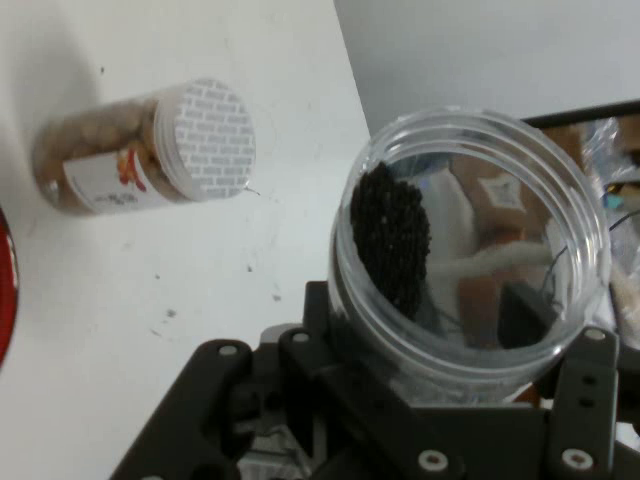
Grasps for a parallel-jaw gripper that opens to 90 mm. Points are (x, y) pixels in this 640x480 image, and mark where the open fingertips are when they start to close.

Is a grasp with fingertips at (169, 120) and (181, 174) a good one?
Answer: No

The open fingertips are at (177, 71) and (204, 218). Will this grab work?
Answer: Yes

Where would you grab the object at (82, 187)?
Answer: [[156, 69], [196, 221]]

